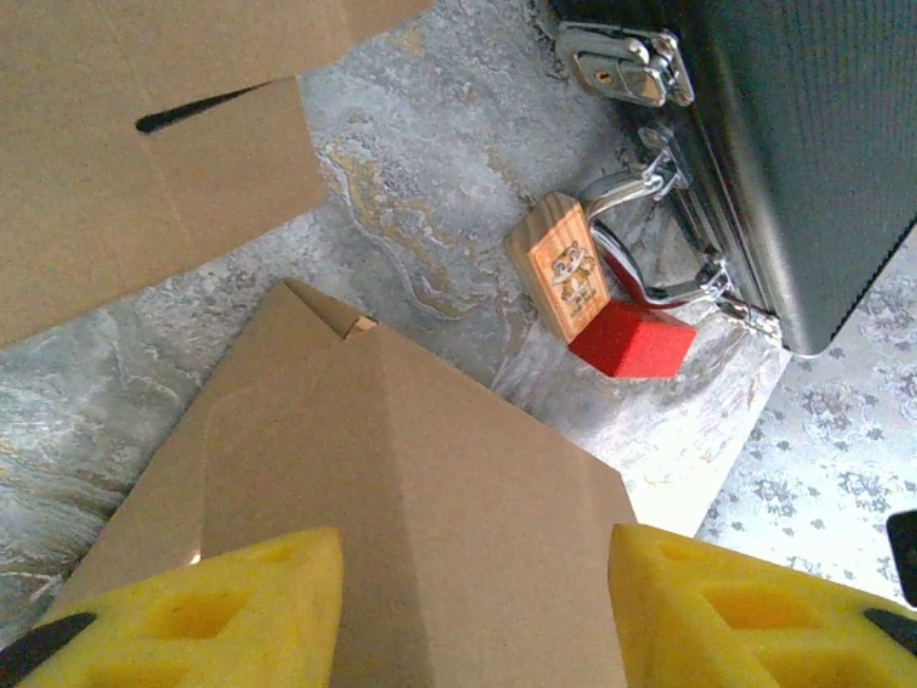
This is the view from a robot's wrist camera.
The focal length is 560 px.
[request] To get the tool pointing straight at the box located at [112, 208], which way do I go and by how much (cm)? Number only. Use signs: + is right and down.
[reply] (-7.8, -4.6)
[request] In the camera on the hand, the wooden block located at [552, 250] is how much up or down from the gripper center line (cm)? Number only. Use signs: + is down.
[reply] -1.3
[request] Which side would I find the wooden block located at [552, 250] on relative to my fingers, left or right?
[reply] right
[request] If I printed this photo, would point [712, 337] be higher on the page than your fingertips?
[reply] yes
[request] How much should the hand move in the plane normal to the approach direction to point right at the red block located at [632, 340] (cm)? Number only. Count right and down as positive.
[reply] (7.1, 3.4)
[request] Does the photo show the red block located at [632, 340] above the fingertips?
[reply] yes
